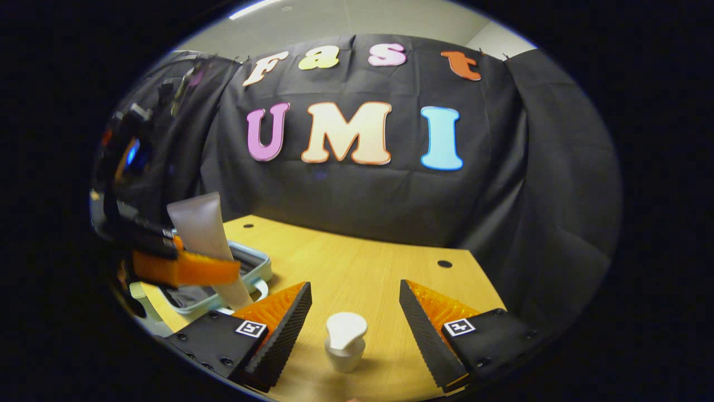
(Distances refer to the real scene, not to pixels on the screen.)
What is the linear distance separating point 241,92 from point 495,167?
4.935ft

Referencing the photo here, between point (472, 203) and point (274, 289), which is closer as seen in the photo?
point (274, 289)

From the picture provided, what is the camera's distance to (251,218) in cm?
86.2

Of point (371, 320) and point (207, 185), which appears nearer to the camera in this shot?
point (371, 320)

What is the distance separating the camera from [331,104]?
0.683 m

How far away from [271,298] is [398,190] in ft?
2.204

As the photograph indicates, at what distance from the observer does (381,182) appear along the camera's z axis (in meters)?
0.725

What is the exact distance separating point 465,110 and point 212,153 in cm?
146.5

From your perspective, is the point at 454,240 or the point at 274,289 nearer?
the point at 274,289

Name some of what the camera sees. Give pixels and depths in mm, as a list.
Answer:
- bare wooden desk (368,268): 542 mm

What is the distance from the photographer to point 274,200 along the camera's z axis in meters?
0.831

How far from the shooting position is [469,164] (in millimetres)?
633

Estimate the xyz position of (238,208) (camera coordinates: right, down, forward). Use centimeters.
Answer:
(-70.5, 1.9, 89.8)

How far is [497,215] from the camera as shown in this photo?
2.169ft

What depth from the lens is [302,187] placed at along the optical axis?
0.790m

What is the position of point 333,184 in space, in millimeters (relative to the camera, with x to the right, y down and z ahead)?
(-101, -104, 764)

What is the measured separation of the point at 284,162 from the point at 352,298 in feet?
2.328

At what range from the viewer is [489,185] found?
0.642 meters
